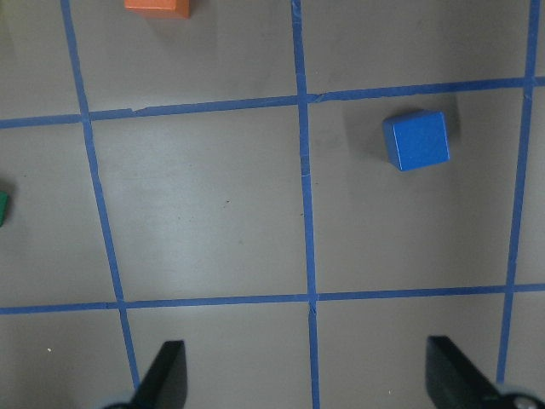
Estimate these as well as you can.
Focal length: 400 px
distance camera the surface at <309, 146>
[millimetres] Answer in JSON. Answer: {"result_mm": 444}
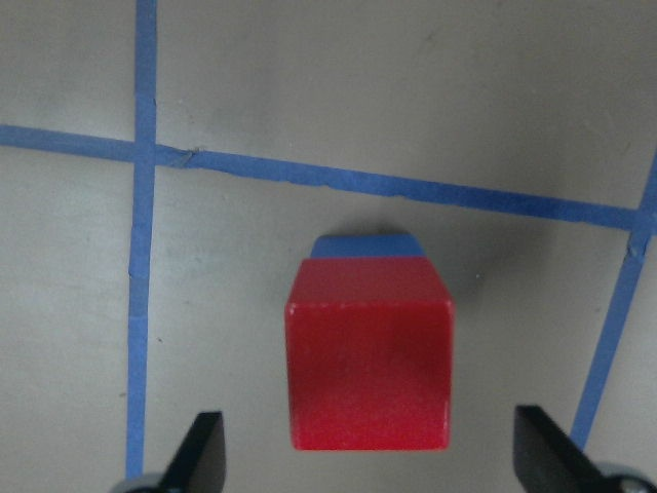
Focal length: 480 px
distance camera the surface at <47, 290>
[millimetres] Answer in JSON. Answer: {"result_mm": 246}
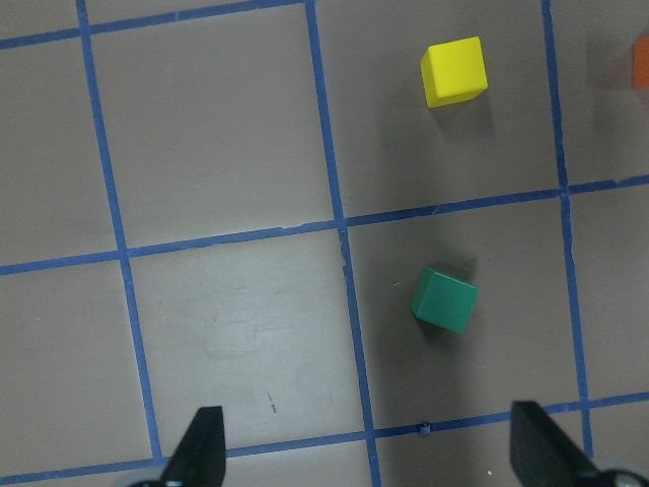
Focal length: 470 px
distance camera the surface at <193, 220>
[millimetres] Answer in JSON. Answer: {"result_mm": 510}
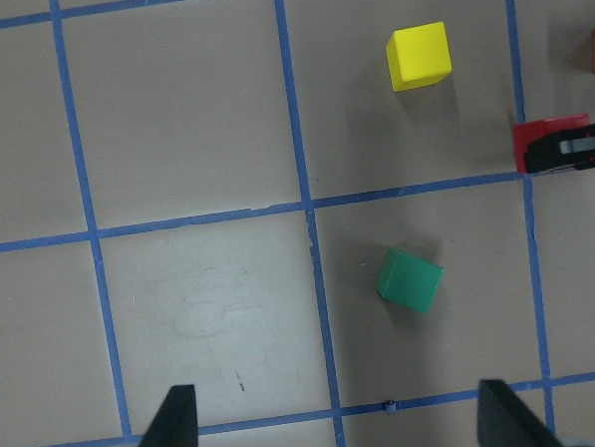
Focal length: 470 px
distance camera the surface at <174, 252>
[millimetres] Answer in JSON. Answer: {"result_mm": 517}
